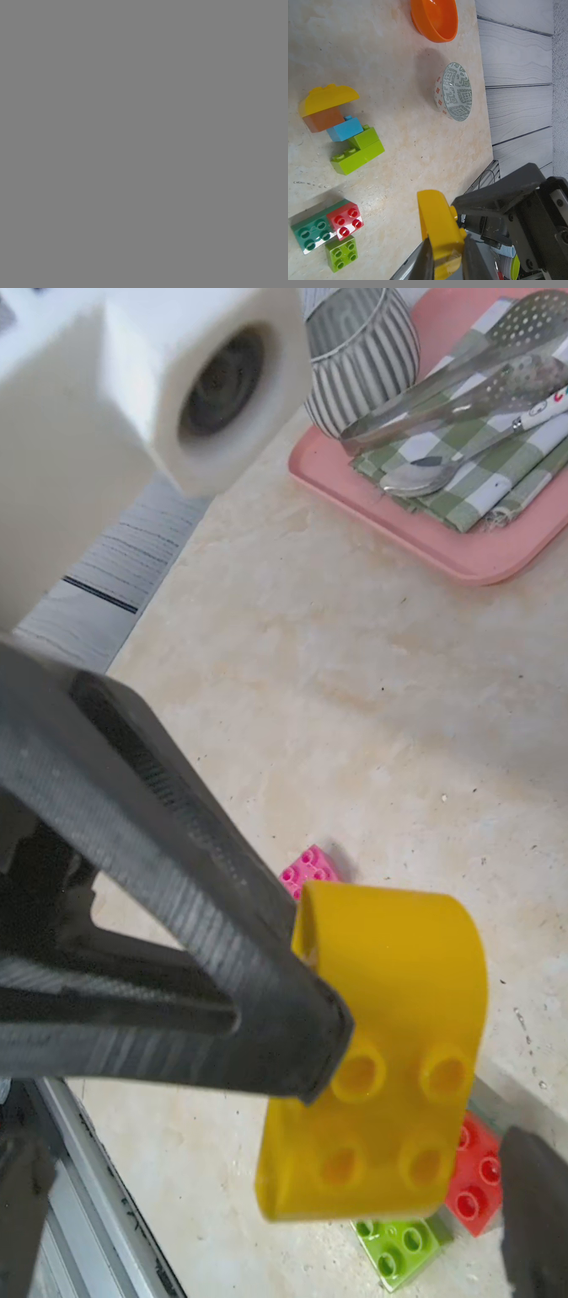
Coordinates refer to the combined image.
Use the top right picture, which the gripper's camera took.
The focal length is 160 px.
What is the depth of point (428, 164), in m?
0.367
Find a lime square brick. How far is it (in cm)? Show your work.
Location: (342, 254)
Endpoints: (338, 240), (346, 265)
Size in pixels = √((346 - 338)² + (265 - 240)²) = 26 px
Real size ≈ 3.4 cm
Depth = focal length × real size / size in pixels = 160 × 3.4 / 26 = 20.9 cm
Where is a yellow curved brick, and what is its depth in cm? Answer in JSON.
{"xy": [440, 224], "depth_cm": 8.3}
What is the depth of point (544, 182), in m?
0.123
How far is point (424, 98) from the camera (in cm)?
34.8
